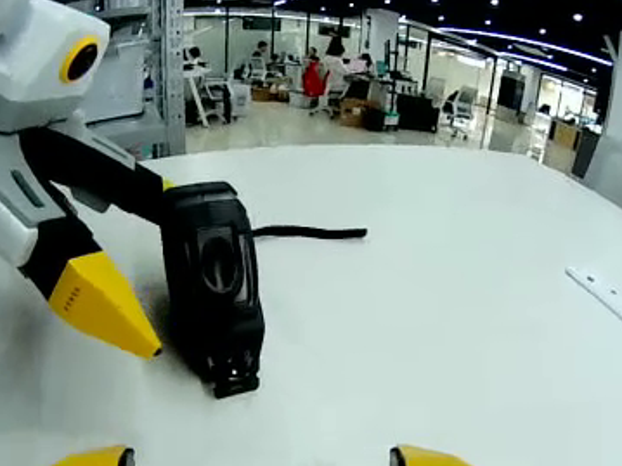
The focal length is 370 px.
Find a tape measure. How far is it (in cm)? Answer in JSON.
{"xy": [212, 284], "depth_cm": 17.6}
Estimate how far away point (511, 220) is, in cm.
40.0
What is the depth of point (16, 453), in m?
0.141
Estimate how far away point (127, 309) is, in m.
0.140
